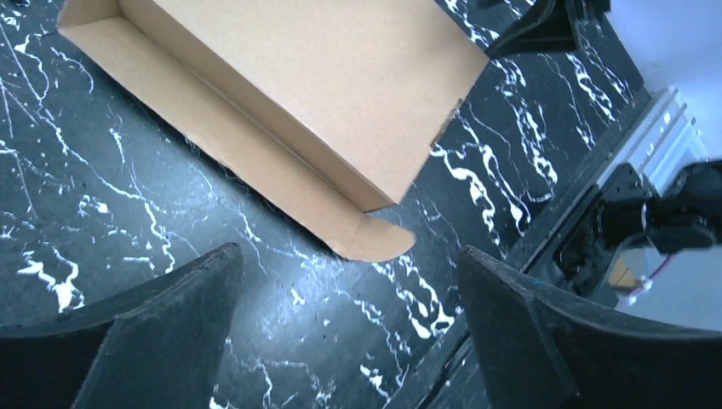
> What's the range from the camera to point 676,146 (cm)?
56.6cm
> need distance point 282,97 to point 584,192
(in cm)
41.3cm
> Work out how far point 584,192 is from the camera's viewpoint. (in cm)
47.5cm
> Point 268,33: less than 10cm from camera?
No
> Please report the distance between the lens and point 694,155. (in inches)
22.9in
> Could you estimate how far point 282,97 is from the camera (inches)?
10.4in
